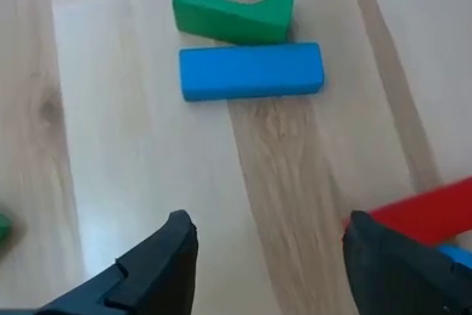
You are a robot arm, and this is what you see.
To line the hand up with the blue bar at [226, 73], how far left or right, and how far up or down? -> left: 0.5 inches and up: 1.2 inches
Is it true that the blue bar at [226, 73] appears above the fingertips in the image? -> yes
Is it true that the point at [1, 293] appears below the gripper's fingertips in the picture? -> yes
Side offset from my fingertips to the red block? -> right: 3.9 inches
